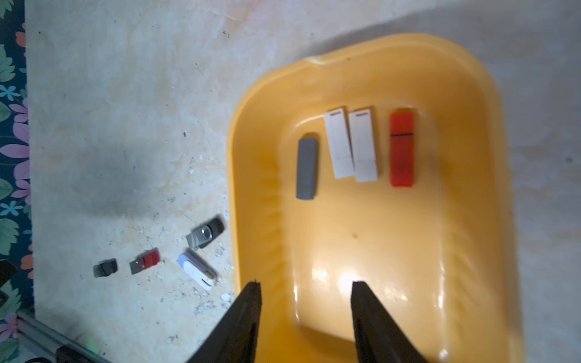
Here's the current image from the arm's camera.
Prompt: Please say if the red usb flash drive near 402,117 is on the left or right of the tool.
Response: right

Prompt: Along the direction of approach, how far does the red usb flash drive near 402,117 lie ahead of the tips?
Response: 0.100 m

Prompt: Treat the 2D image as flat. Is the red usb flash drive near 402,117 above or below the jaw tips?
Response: above

